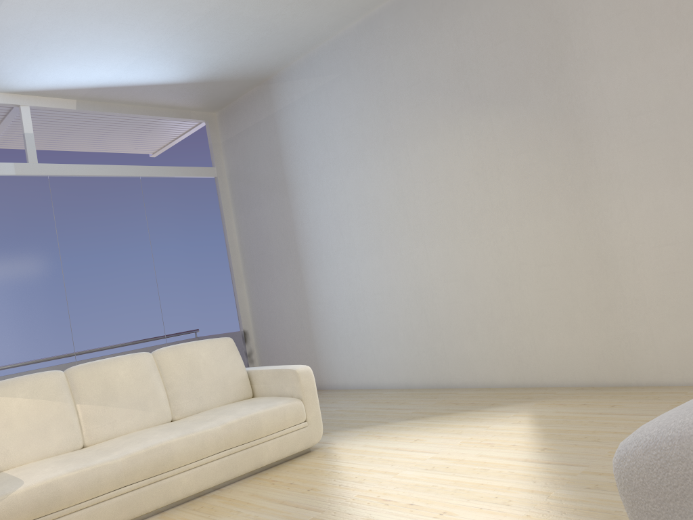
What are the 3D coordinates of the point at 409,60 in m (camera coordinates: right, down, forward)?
(0.56, -1.80, 5.41)

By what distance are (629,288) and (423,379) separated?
211 cm

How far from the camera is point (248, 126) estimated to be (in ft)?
23.8

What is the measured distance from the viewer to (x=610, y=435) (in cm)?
324

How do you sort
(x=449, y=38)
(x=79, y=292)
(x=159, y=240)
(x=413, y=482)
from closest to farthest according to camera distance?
(x=413, y=482)
(x=449, y=38)
(x=79, y=292)
(x=159, y=240)

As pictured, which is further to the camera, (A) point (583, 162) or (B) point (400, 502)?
(A) point (583, 162)

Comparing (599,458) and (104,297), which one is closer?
(599,458)

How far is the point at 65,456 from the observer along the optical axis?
3.32 m

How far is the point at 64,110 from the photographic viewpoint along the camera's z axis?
6.46 metres

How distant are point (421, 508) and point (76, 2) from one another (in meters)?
4.40

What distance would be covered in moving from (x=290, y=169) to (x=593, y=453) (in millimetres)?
4627

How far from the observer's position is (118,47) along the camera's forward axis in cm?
548

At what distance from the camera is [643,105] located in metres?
4.03

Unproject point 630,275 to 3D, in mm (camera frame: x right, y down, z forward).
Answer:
(1982, 111, 4190)

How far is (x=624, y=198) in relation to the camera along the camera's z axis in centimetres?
417

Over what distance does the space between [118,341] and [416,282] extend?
10.7 feet

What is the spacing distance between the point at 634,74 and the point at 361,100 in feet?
8.44

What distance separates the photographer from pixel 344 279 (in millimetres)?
6267

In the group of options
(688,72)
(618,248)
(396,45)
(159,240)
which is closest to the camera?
(688,72)

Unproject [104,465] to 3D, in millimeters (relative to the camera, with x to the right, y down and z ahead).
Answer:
(-1249, 1061, 3099)

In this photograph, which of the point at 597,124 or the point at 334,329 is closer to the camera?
the point at 597,124

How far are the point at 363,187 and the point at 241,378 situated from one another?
2.42m

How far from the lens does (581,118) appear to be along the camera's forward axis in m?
4.34
